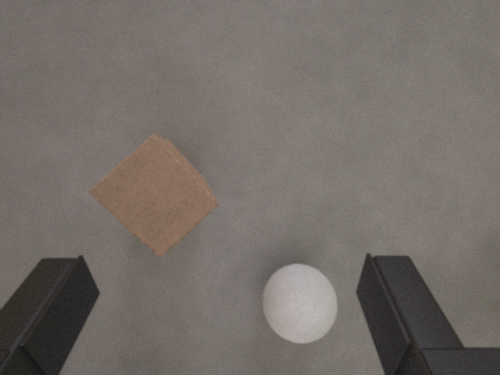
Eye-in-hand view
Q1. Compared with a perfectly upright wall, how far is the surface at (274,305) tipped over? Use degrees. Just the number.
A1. 26

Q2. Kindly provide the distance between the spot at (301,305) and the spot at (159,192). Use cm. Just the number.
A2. 16.1

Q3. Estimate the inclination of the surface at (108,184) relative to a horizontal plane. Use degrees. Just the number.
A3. 0

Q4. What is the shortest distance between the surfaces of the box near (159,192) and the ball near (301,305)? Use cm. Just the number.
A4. 10.6

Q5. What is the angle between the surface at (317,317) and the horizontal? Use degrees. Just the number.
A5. 9

